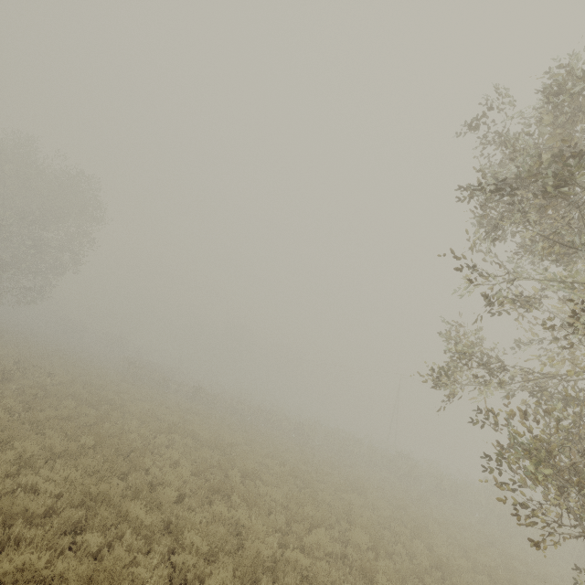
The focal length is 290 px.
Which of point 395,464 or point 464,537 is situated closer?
point 464,537

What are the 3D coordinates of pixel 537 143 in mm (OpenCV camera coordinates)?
(4523, -2737, 5391)

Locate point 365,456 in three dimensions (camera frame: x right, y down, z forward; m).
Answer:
(6.34, 14.32, 25.53)

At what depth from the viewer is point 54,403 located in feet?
38.7

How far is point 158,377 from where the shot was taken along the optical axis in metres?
29.2

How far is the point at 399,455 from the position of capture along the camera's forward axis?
28.4 meters

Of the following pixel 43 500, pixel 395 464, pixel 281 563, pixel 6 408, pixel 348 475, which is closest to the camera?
pixel 43 500

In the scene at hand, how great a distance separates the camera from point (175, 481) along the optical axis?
8312mm

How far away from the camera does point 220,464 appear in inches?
460

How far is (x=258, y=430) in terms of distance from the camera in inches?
937

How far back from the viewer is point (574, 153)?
3.72m

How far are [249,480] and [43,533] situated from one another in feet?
24.0

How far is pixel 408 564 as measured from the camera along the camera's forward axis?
29.0 feet

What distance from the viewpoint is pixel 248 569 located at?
5.93 meters

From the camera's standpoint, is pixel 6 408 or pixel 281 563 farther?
pixel 6 408

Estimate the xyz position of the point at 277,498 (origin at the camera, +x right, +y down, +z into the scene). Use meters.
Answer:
(-0.52, 7.07, 10.04)

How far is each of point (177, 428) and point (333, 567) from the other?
9962 mm

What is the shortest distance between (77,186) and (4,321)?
83.3 ft

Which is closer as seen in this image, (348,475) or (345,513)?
(345,513)

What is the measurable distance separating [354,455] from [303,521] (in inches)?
693

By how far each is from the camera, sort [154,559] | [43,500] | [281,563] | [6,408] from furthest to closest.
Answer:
[6,408] > [281,563] > [43,500] > [154,559]
